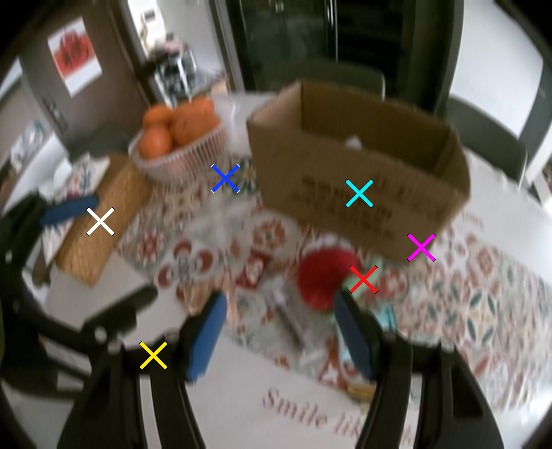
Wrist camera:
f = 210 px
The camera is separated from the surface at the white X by 28.4 centimeters.
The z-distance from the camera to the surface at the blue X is 37.4 centimeters.
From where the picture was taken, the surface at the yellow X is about 6.2 centimeters away.
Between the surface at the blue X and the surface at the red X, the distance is 29.5 centimeters.
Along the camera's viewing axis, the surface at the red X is 20.1 centimeters out.
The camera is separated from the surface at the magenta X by 20.4 centimeters.
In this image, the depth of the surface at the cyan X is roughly 19.8 centimeters.
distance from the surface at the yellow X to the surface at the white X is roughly 36.2 centimeters
